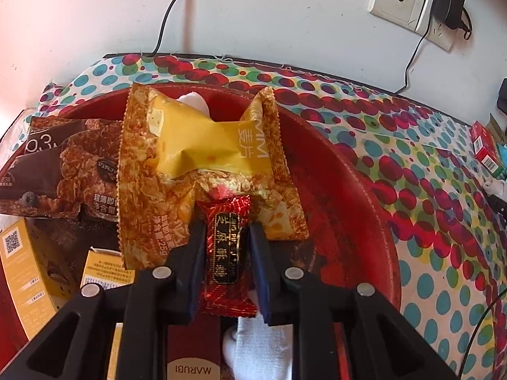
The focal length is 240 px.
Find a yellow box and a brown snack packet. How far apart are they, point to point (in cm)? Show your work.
Yellow box: at (38, 278), depth ≈ 8.9 cm
Brown snack packet: at (178, 157), depth ≈ 12.9 cm
Gap across the image ≈ 10.3 cm
Depth gap = 12.9 − 8.9 = 4.0 cm
Straight-line distance = √(gap across the image² + depth gap²) = √(10.3² + 4.0²) = 11.0 cm
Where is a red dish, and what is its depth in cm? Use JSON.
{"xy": [350, 246], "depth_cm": 16.0}
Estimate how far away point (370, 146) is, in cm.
23.4
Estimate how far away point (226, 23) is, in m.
0.303
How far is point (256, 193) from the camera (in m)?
0.130
